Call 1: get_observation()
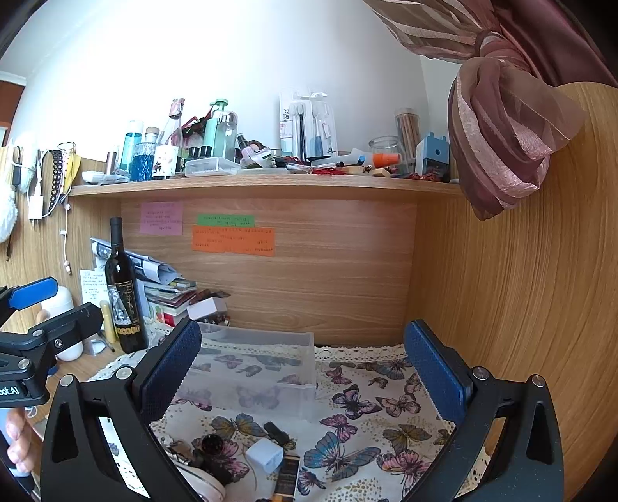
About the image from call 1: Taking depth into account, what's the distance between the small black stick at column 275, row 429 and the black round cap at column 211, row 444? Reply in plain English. About 9.4 cm, straight-line.
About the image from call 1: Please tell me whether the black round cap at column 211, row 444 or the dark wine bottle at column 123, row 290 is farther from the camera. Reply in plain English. The dark wine bottle sits farther back.
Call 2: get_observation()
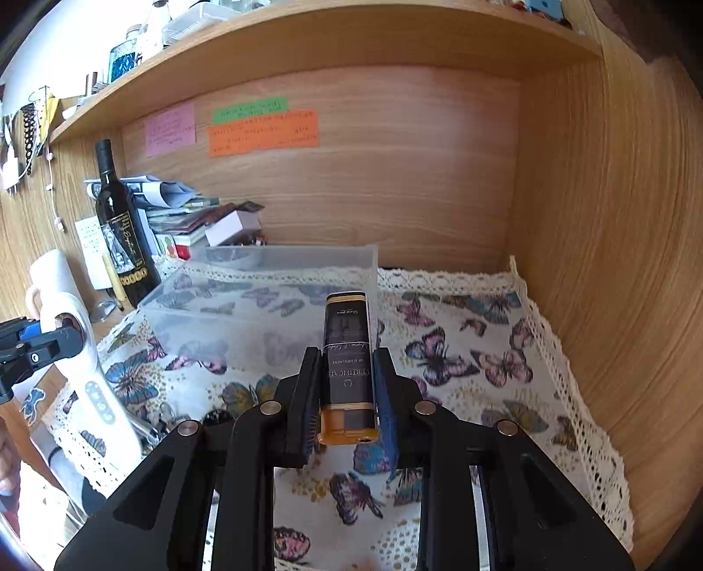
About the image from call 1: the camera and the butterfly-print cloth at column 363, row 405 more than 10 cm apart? yes
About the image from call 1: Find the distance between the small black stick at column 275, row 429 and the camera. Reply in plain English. About 26.5 cm from the camera.
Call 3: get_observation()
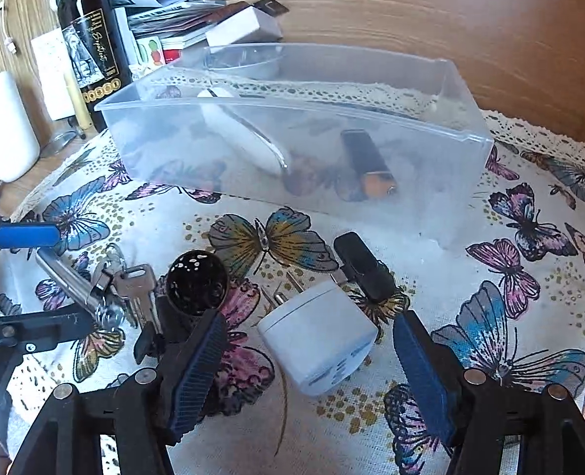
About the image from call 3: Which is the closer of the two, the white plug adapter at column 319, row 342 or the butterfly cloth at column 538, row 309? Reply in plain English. That would be the white plug adapter.
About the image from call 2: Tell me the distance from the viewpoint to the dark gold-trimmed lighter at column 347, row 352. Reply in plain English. Depth: 11.8 cm.
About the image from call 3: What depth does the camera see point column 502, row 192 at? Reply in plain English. 19.6 cm or so.
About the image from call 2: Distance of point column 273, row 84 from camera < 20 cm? no
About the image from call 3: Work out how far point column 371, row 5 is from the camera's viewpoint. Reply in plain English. It's 28.4 cm away.
